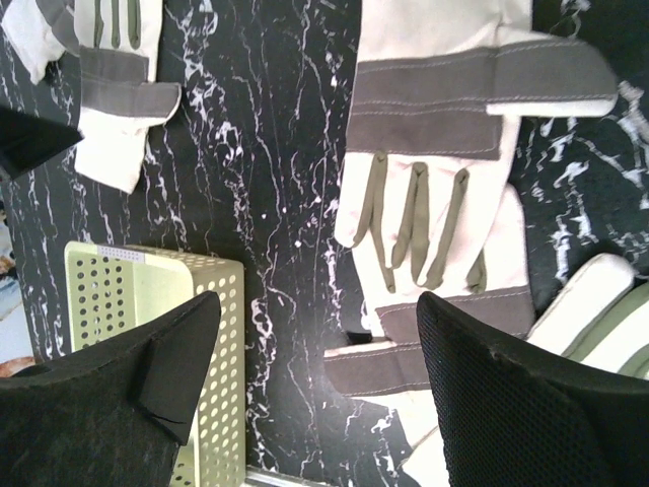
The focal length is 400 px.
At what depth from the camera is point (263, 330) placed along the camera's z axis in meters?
0.43

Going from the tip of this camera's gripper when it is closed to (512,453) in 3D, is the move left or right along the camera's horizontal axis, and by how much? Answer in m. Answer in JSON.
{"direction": "right", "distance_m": 0.038}

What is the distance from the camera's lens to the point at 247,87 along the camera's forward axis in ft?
1.31

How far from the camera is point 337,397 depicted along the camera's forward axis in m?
0.40

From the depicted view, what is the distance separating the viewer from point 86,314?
477 mm

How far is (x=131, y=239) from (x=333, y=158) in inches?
12.47

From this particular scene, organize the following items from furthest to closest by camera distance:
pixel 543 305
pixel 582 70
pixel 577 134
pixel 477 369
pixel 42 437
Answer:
pixel 543 305 → pixel 577 134 → pixel 582 70 → pixel 477 369 → pixel 42 437

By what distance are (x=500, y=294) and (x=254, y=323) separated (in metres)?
0.26

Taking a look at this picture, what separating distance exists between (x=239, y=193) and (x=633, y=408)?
404 mm

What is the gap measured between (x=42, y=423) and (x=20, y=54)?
0.72m

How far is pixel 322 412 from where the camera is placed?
0.41 meters

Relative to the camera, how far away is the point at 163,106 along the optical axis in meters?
0.45

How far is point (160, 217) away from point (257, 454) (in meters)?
0.30

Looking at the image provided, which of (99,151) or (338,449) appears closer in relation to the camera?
(338,449)

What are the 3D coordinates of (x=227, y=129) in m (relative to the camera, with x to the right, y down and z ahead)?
(-0.103, -0.125, 0.419)

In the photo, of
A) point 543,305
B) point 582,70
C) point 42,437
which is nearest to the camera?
point 42,437

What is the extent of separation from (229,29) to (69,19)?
0.868 feet

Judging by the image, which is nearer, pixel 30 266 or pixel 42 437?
pixel 42 437

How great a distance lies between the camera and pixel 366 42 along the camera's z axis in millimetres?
327

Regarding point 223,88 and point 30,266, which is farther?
point 30,266

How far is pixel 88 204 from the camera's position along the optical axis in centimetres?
56.1

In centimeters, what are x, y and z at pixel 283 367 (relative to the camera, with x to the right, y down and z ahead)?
(-4.5, 12.8, 42.3)

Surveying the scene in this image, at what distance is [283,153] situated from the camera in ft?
1.27

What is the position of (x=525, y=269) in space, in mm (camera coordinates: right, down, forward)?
(147, 16, 290)

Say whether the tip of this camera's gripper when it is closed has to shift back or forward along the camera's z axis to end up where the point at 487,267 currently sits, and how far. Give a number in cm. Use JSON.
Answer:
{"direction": "forward", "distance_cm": 15.1}

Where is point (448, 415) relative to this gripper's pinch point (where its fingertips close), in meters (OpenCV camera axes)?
(0.038, 0.028, -0.037)

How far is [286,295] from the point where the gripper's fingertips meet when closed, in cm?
26.4
